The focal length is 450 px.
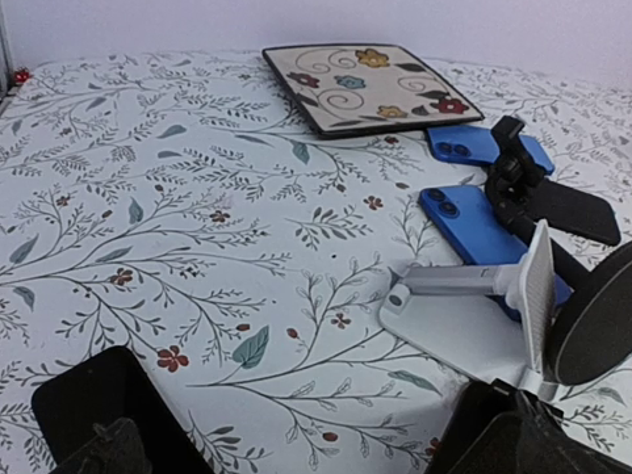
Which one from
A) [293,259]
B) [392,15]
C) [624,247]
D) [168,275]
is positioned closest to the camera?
[624,247]

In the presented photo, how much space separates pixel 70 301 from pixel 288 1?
0.465m

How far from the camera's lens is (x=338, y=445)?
229 millimetres

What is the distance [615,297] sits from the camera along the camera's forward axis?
0.706 feet

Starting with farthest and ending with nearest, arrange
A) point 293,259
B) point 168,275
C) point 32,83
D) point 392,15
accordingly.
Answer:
point 392,15
point 32,83
point 293,259
point 168,275

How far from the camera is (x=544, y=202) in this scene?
393 millimetres

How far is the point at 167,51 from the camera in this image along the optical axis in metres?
0.558

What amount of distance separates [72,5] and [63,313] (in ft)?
1.450

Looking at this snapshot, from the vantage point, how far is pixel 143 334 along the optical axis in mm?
264

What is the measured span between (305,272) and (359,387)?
0.308 ft

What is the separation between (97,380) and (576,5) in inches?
31.68

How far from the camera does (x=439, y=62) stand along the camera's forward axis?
62.6cm

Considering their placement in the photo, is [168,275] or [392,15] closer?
[168,275]

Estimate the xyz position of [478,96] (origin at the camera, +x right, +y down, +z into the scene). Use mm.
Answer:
(220, -189, 558)

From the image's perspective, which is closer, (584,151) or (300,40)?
(584,151)

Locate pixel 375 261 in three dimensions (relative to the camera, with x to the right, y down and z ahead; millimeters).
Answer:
(43, 18, 328)

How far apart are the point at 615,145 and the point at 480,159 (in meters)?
0.276

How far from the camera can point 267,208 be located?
35.7 cm

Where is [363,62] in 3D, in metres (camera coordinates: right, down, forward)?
(0.062, -0.231, 0.560)

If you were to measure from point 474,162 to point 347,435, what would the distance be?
1.011 ft

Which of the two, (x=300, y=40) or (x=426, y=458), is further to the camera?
(x=300, y=40)

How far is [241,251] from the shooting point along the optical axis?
1.056 ft

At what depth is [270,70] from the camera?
0.537 metres
